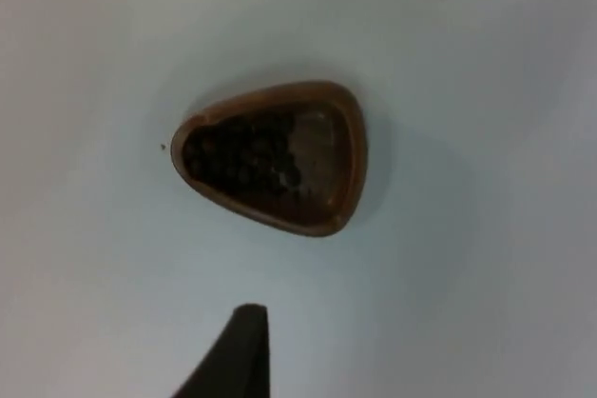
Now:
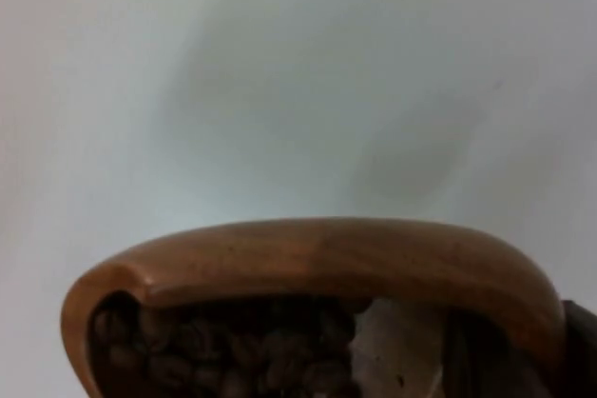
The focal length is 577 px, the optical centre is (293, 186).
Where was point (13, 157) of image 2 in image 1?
[119, 50]
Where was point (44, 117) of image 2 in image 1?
[141, 21]
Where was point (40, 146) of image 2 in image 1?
[137, 42]
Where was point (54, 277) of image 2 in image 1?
[143, 137]
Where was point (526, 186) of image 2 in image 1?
[469, 69]
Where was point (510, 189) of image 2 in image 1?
[458, 72]
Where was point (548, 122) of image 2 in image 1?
[482, 23]
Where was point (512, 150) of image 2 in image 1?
[459, 44]
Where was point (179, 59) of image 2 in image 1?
out of view
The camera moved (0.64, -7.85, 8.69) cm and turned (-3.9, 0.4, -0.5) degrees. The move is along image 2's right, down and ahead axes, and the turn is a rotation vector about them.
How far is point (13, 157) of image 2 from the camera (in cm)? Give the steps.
Match in image 1: (119, 50)
Lens distortion: small
Corrected for the turn = (119, 50) rotated by (3.9, -0.4, 0.5) degrees = (113, 6)
Disparity in y = 6 - 157 = -151 px
Pixels from centre = 6 - 186 = -180 px
Depth = (focal length * move down - pixels from centre * move ahead) / disparity = (577 * (-7.85) - (-180) * 8.69) / (-151) = (-4529.45 - (-1564.2)) / (-151) = -2965.25 / (-151) = 19.6 cm
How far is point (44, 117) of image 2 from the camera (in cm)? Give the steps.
Match in image 1: (141, 21)
Lens distortion: small
Corrected for the turn = (141, 21) rotated by (3.9, -0.4, 0.5) degrees = (135, -24)
Disparity in y = -24 - 117 = -141 px
Pixels from centre = -24 - 186 = -210 px
Depth = (focal length * move down - pixels from centre * move ahead) / disparity = (577 * (-7.85) - (-210) * 8.69) / (-141) = (-4529.45 - (-1824.9)) / (-141) = -2704.55 / (-141) = 19.2 cm
